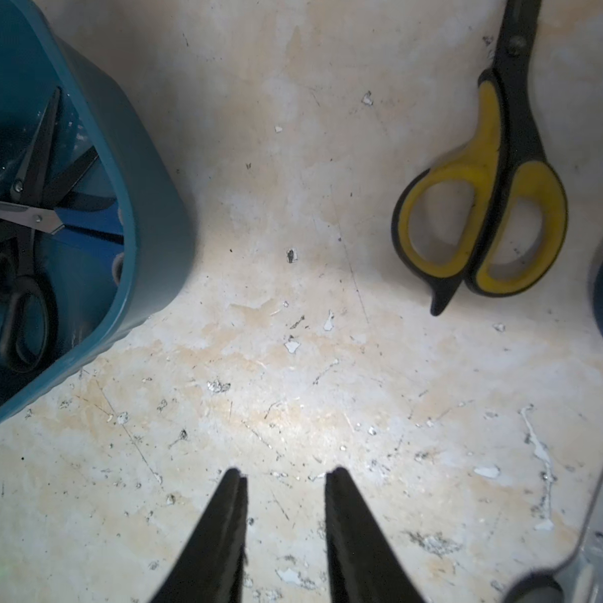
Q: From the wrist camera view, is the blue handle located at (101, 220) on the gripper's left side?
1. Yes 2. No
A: 1. Yes
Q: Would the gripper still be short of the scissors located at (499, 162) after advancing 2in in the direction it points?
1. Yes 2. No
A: 1. Yes
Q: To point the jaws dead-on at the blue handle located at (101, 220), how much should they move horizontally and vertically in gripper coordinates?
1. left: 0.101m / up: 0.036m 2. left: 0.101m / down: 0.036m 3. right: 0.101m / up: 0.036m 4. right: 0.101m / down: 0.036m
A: 1. left: 0.101m / up: 0.036m
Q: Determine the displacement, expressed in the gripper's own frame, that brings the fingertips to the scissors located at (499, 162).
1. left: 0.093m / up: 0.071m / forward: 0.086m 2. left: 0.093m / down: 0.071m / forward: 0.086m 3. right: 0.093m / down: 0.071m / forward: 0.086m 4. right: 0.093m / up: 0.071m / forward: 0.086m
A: 4. right: 0.093m / up: 0.071m / forward: 0.086m
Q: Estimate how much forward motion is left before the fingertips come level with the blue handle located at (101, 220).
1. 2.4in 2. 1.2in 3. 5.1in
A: 3. 5.1in
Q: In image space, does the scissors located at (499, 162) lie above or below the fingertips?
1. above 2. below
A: 1. above
